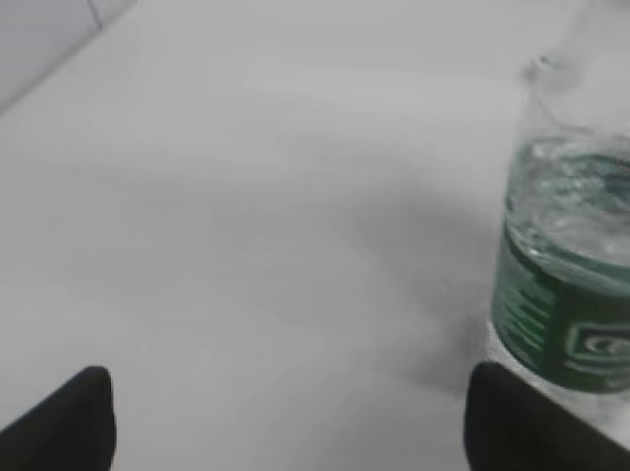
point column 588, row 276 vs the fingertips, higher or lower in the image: higher
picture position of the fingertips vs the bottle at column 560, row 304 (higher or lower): lower
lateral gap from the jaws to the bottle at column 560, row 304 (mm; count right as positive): +83
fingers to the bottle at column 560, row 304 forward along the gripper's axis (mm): 50
